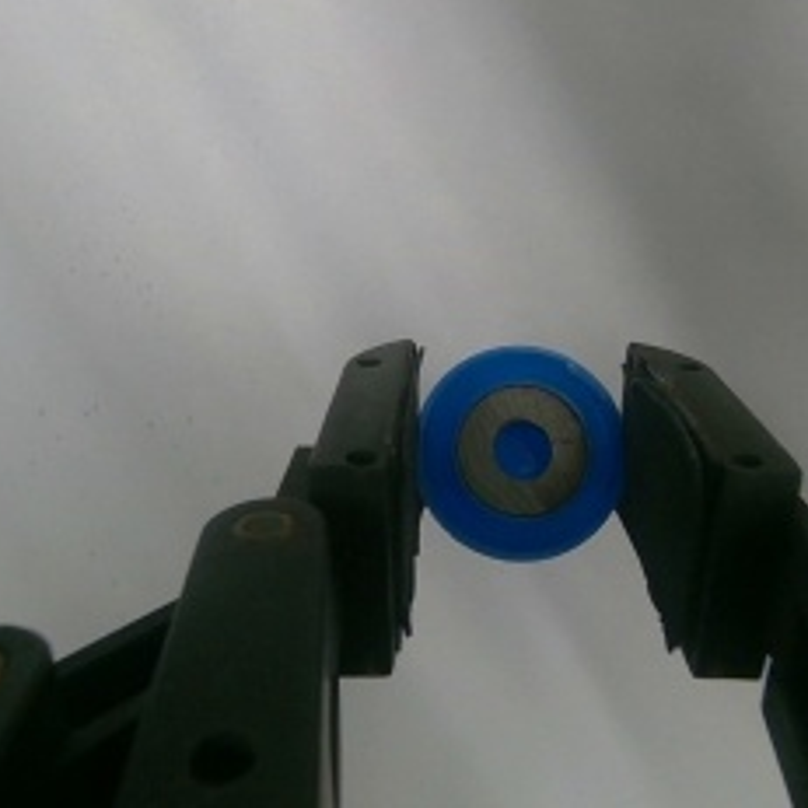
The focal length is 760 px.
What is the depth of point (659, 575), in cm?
8.5
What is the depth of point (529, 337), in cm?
15.6
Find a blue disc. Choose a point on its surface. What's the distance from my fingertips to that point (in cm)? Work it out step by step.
Where the fingertips would meet: at (520, 432), depth ≈ 11.2 cm
Blue disc: at (519, 421), depth ≈ 8.9 cm
Forward = object depth − fingertip depth = 8.9 − 11.2 = -2.3 cm
Right of the fingertips ≈ -0.2 cm
Down from the fingertips ≈ -0.3 cm
Distance = √(forward² + right² + down²) = √((-2.3)² + (-0.2)² + (-0.3)²) = 2.3 cm
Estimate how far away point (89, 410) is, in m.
0.156
